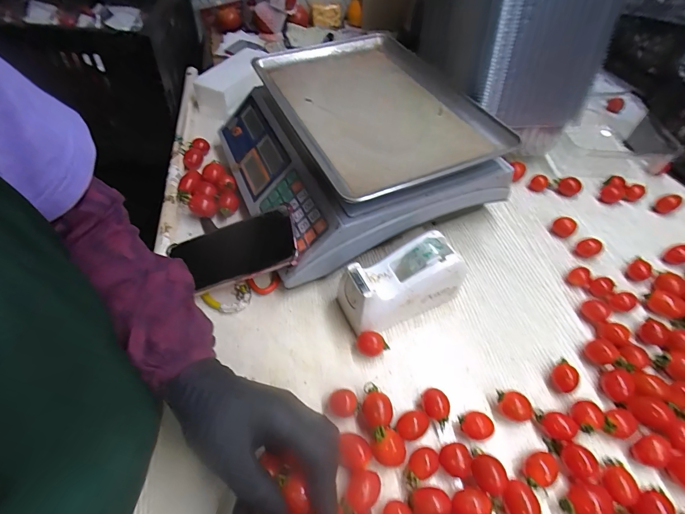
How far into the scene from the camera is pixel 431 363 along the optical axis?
37.3 cm

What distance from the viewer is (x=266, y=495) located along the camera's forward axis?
9.04 inches

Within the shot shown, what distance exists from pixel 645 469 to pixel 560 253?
0.815ft

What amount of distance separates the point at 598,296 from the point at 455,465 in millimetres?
275

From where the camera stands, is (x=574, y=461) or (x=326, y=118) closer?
(x=574, y=461)

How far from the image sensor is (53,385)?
0.187 m

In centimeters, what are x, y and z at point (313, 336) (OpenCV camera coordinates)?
(-3.3, 8.9, 39.1)

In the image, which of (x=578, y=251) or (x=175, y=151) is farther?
(x=175, y=151)

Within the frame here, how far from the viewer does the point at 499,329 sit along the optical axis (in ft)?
1.301

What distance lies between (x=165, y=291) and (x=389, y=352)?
0.751 ft

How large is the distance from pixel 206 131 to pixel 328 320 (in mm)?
501

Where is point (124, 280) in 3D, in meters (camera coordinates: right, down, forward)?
(-0.173, 0.018, 0.277)

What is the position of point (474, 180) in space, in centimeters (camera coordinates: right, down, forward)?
(15.9, -9.3, 42.2)

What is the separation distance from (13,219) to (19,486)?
0.134 m

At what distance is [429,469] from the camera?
11.70 inches

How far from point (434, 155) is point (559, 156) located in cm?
26.9

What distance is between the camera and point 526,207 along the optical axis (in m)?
0.517

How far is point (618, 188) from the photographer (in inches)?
20.05

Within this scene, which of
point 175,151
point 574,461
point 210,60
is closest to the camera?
point 574,461

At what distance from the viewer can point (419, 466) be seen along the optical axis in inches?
11.89

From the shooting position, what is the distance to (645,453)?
0.310 m

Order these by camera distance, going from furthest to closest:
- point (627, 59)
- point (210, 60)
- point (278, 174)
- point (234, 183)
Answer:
point (210, 60) → point (627, 59) → point (234, 183) → point (278, 174)
